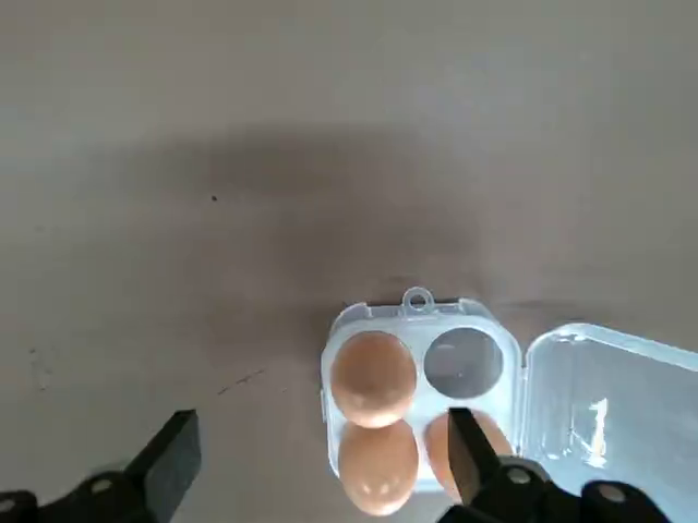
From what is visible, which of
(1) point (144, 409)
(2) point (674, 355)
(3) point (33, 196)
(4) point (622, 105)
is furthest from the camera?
(1) point (144, 409)

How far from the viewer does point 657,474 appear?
0.191 m

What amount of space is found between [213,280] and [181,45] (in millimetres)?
123

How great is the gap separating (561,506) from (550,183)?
6.60 inches

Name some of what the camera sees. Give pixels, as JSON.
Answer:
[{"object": "clear plastic egg carton", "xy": [420, 398]}]

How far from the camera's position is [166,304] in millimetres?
248

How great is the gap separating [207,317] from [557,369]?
7.63 inches

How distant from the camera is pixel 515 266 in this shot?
231 mm

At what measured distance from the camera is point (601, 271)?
230 mm

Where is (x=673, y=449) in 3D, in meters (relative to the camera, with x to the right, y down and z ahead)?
(0.142, 0.082, 0.184)

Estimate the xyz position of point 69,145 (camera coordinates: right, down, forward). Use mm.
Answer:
(-150, -63, 224)

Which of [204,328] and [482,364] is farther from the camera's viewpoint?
[204,328]

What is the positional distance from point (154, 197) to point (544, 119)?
20.8 centimetres

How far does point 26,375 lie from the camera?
26.5 cm

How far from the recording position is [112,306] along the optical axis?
25.0 centimetres

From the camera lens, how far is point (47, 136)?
0.731 ft

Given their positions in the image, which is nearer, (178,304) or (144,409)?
(178,304)

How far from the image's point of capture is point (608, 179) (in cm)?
21.6
